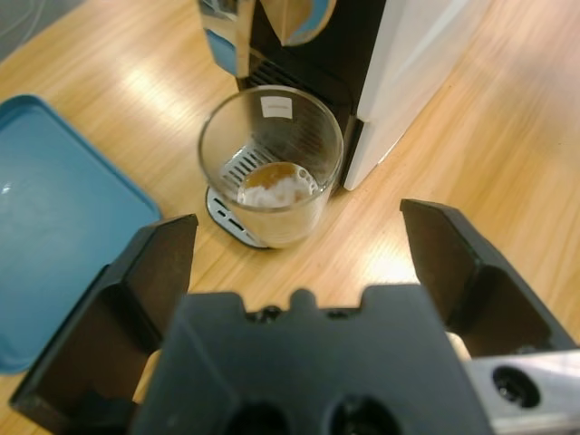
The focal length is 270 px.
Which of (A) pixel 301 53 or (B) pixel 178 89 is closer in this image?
(A) pixel 301 53

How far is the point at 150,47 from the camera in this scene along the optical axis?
0.30 m

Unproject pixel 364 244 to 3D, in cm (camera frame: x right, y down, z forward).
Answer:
(5.8, 0.8, 22.9)

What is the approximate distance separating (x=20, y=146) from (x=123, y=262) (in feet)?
0.97

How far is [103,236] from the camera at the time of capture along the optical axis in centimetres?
22.7

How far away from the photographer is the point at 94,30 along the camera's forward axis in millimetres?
305

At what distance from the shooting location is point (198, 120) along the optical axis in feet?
0.88

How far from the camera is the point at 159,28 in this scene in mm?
307

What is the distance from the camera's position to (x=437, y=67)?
0.19 metres

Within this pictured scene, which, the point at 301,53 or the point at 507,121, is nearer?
the point at 301,53

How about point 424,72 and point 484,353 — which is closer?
point 484,353

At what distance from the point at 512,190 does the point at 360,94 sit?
0.695 feet

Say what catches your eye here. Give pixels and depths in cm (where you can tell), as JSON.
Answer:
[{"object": "coffee", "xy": [272, 178]}, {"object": "small white sticker", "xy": [276, 108], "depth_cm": 15.1}]

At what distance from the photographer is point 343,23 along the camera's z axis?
96 mm

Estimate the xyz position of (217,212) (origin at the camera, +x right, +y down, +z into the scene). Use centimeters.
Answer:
(-6.2, -1.8, 21.0)

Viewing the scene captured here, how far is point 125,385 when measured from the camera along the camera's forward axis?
0.244 feet

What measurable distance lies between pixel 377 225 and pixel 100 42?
0.37 meters

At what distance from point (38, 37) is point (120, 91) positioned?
6.04 inches
